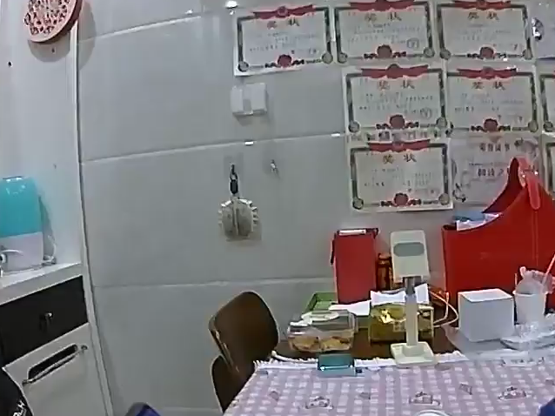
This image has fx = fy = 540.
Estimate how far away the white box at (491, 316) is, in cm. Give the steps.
True span ≈ 11.4 cm
Endpoints: (458, 316), (514, 316)
Span in the image = 514 - 458 = 56 px
Depth = focal length · true span / span in the image = 540 · 11.4 / 56 = 109.9 cm
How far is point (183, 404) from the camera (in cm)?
157.3
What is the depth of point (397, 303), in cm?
111.5
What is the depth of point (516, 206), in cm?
120.9
